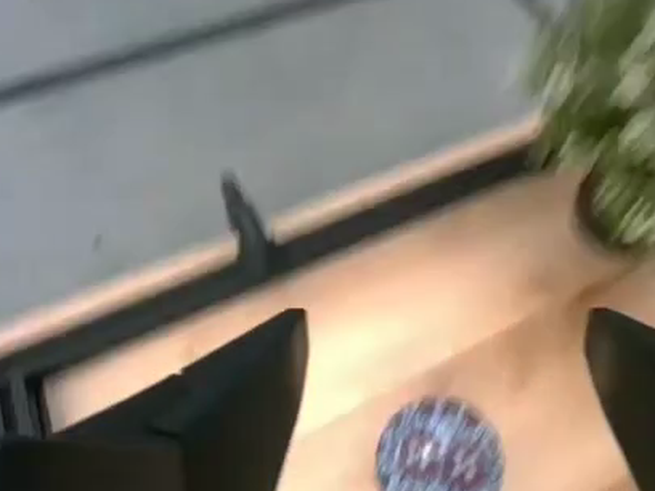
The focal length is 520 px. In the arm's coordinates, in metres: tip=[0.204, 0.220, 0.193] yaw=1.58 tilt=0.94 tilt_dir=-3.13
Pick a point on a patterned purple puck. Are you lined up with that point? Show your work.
Patterned purple puck: pixel (440, 454)
Where the gripper would land if lowered straight down: (427, 478)
Gap right in the picture ≈ 0.006 m
Gap up in the picture ≈ 0.011 m
Picture right, in the arm's axes = (cos(yaw), sin(yaw)) = (cos(1.58), sin(1.58)) = (-0.009, 1.000)
Picture up, in the arm's axes = (-sin(yaw), cos(yaw)) = (-1.000, -0.009)
Move = gap right × picture right + gap up × picture up = 0.006 × (-0.009, 1.000) + 0.011 × (-1.000, -0.009) = (-0.011, 0.006) m
Goal = tip + move = (0.204, 0.220) + (-0.011, 0.006) = (0.193, 0.226) m
Distance to move = √((-0.011)² + 0.006²) = 0.013 m
Lined up (within 0.02 m)? 0.013 < 0.02, so yes
